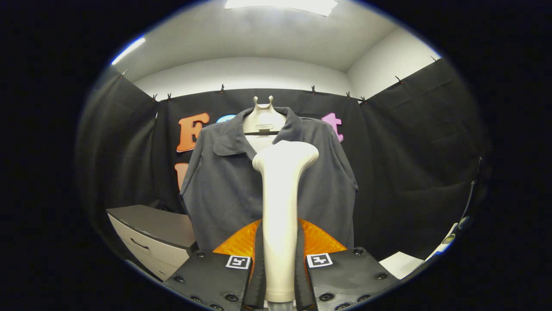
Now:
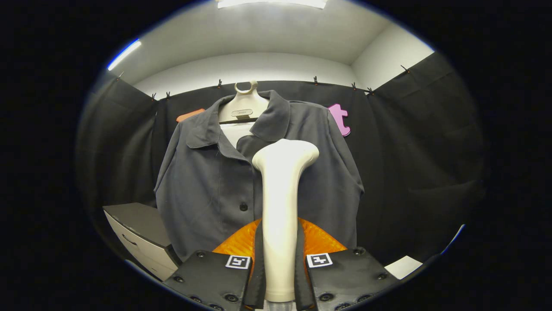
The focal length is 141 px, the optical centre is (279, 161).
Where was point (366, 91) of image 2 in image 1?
[359, 100]
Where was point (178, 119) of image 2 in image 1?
[180, 122]
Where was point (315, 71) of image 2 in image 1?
[312, 79]
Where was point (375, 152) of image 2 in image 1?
[366, 157]
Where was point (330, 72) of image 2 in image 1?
[327, 80]
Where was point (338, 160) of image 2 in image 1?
[339, 167]
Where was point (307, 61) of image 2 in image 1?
[304, 68]
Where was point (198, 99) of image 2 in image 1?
[200, 103]
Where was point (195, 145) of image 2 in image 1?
[223, 153]
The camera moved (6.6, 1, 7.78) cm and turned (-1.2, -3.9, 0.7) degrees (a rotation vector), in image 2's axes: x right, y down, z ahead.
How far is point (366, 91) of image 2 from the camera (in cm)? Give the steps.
Match in image 1: (359, 100)
Lens distortion: too large to triangulate
Depth by eye ≈ 98.2 cm
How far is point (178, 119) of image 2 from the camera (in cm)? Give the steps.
Match in image 1: (180, 122)
Lens distortion: too large to triangulate
Depth by eye ≈ 91.2 cm
